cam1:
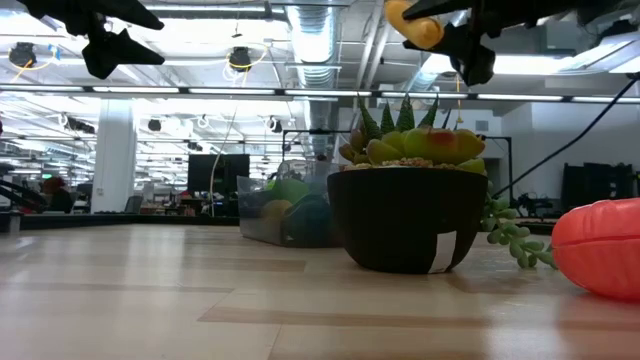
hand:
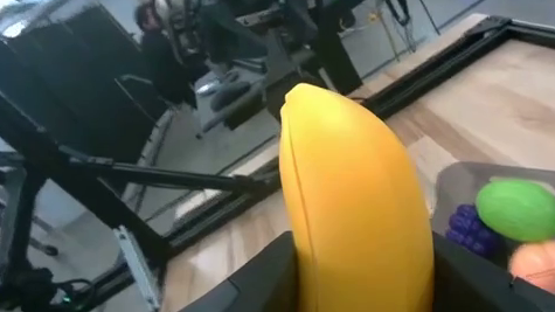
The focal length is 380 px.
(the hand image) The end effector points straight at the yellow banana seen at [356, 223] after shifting 0.1in to the left and 0.7in up.
